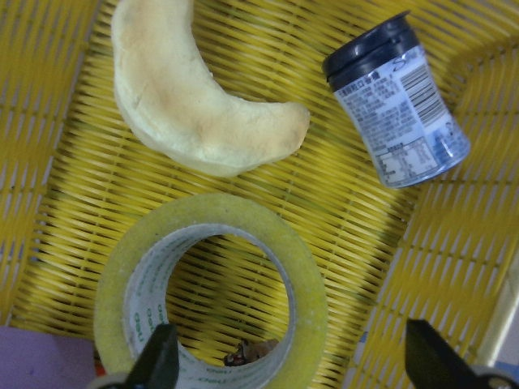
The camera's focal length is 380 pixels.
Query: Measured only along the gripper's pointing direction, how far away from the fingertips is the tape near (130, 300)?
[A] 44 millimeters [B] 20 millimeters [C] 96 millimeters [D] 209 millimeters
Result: B
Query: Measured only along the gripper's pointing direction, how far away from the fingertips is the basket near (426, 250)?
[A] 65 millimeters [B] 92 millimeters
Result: A
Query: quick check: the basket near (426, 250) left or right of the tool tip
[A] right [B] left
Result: A
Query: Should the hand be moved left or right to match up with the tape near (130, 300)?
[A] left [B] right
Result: A
